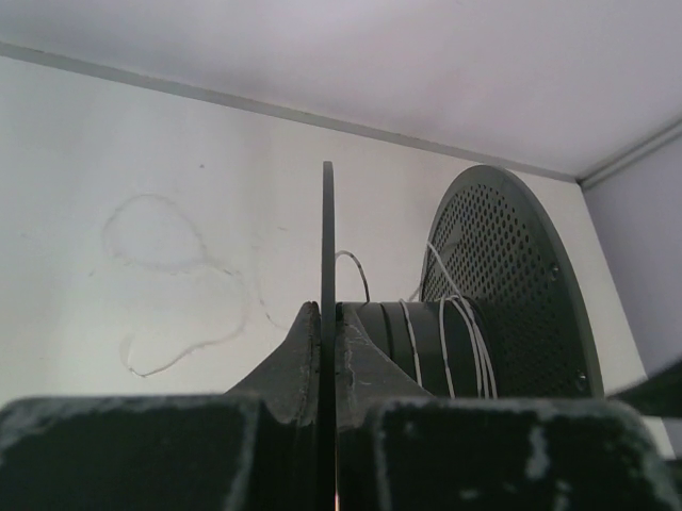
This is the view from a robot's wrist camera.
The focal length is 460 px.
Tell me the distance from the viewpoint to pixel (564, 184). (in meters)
0.92 meters.
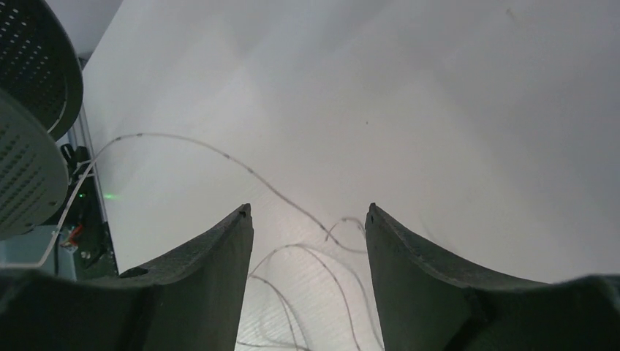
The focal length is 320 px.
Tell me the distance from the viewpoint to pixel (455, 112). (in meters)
0.21 meters.
